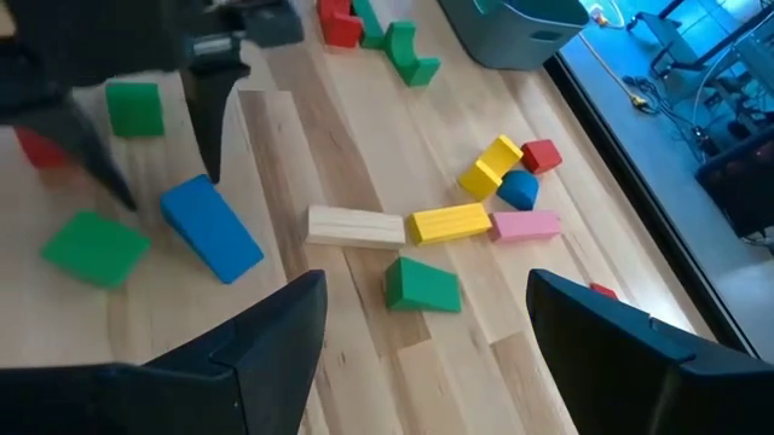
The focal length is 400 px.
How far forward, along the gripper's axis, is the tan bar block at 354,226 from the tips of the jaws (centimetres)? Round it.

17cm in the pointing direction.

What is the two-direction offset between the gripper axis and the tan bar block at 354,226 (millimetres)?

Go 39mm left and 49mm down.

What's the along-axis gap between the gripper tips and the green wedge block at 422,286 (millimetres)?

The green wedge block at 422,286 is 145mm ahead.

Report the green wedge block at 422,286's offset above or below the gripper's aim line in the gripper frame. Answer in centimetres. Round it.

Move the gripper 9cm down.

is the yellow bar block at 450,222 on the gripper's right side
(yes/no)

Yes.

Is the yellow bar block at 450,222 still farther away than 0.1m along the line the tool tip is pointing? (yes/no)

Yes.

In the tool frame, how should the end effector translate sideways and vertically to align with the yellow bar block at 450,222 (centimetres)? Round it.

Go 3cm right and 6cm down.

